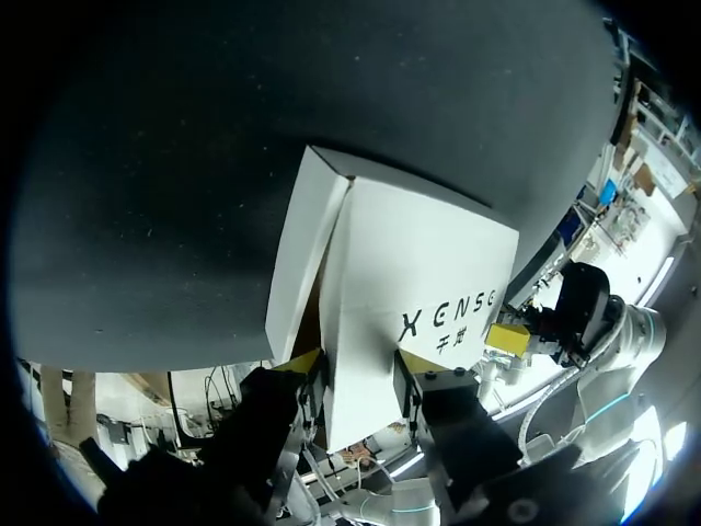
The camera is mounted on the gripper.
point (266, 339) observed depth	19 cm
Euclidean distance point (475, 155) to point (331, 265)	13 cm
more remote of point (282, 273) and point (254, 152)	point (282, 273)
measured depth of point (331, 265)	9 cm
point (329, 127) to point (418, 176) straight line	7 cm
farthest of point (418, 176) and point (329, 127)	point (418, 176)
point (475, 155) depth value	14 cm
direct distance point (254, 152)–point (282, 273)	7 cm
